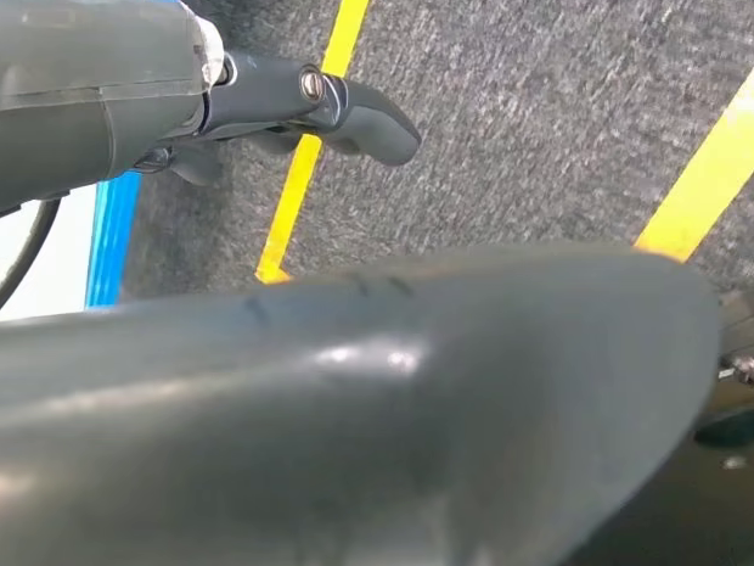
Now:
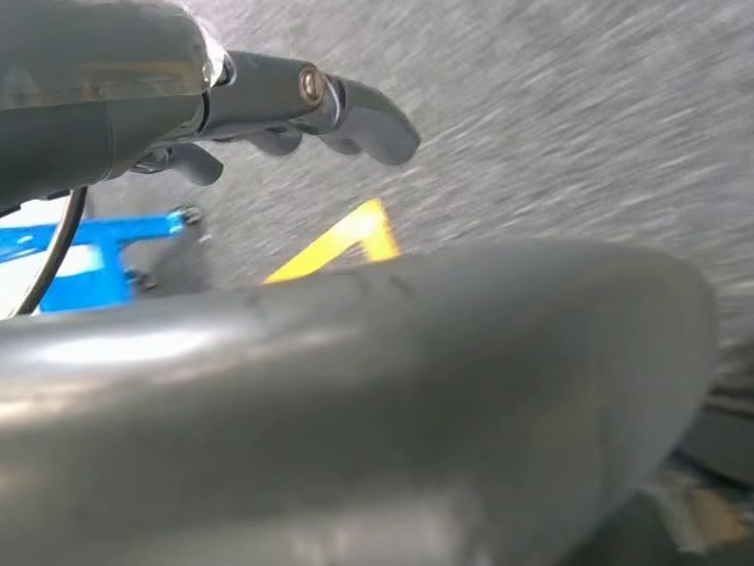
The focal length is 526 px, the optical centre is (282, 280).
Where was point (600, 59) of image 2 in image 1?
[503, 47]
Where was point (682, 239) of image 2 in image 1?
[558, 216]
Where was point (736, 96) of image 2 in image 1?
[608, 94]
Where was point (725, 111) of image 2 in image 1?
[599, 106]
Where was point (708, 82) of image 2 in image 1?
[588, 79]
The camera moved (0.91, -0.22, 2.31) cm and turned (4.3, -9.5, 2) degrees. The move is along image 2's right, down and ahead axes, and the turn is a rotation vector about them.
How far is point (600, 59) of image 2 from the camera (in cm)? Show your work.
In image 1: (503, 47)
Lens distortion: small
With the camera's turn undone = (503, 47) rotated by (-4.3, 9.5, -2) degrees = (597, 66)
Disparity in y = 66 - 59 = 7 px, too small to triangulate
Depth ≈ 55.5 cm
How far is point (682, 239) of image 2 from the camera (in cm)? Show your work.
In image 1: (558, 216)
Lens distortion: small
With the camera's turn undone = (558, 216) rotated by (-4.3, 9.5, -2) degrees = (676, 239)
Disparity in x = 676 - 682 = -6 px, too small to triangulate
Depth ≈ 51.0 cm
